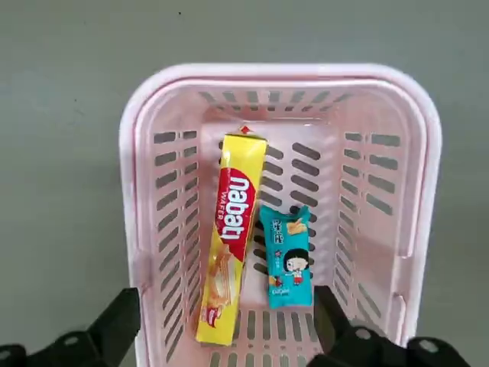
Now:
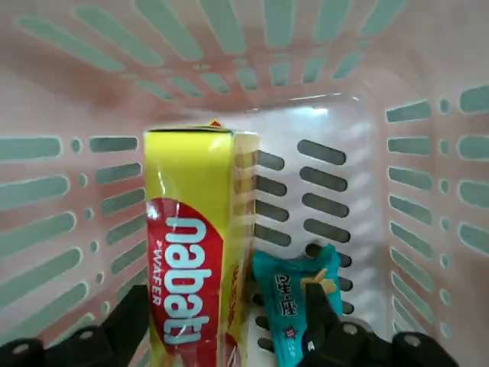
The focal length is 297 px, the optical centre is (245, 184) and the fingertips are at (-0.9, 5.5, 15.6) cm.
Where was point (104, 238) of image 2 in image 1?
[184, 186]
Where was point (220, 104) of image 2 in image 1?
[249, 115]
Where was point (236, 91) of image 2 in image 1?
[262, 110]
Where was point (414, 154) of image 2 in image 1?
[353, 159]
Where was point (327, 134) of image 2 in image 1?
[310, 141]
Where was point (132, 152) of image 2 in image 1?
[195, 139]
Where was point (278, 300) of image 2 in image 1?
[273, 233]
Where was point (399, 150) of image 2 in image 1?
[348, 155]
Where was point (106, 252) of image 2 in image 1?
[184, 194]
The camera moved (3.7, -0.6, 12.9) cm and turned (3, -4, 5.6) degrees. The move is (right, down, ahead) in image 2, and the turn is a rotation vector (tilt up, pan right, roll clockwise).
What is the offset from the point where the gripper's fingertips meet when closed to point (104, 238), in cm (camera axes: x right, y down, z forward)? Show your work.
Same point in image 1: (184, 186)
Lens distortion: small
With the camera's turn undone = (184, 186) rotated by (-3, 4, -5.6) degrees = (206, 206)
Disparity in x = 206 - 104 = 102 px
Pixels from centre = 206 - 245 = -39 px
Depth = (focal length * move right - pixels from centre * move ahead) / disparity = (297 * 3.7 - (-39) * 12.9) / 102 = (1098.9 - (-503.1)) / 102 = 1602 / 102 = 15.7 cm
Right of the camera = (x - centre x) * depth / focal length = (104 - 245) * 15.7 / 297 = -7.5 cm
Down from the camera = (y - centre y) * depth / focal length = (238 - 184) * 15.7 / 297 = 2.9 cm
From the fingertips = (right, down, depth) - fingertips = (-7.5, 2.9, 15.7) - (-0.9, 5.5, 15.6) = (-6.6, -2.6, 0.1) cm
Would closing now pinch that exact spot? no
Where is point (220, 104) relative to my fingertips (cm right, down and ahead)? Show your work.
Same point in image 1: (249, 115)
Lens distortion: small
With the camera's turn undone = (249, 115) rotated by (-3, 4, -5.6) degrees = (264, 130)
Disparity in x = 264 - 220 = 44 px
Pixels from centre = 264 - 245 = 19 px
Depth = (focal length * move right - pixels from centre * move ahead) / disparity = (297 * 3.7 - 19 * 12.9) / 44 = (1098.9 - 245.1) / 44 = 853.8 / 44 = 19.4 cm
Right of the camera = (x - centre x) * depth / focal length = (220 - 245) * 19.4 / 297 = -1.6 cm
Down from the camera = (y - centre y) * depth / focal length = (104 - 184) * 19.4 / 297 = -5.2 cm
From the fingertips = (right, down, depth) - fingertips = (-1.6, -5.2, 19.4) - (-0.9, 5.5, 15.6) = (-0.7, -10.7, 3.8) cm
Would closing now pinch that exact spot? no
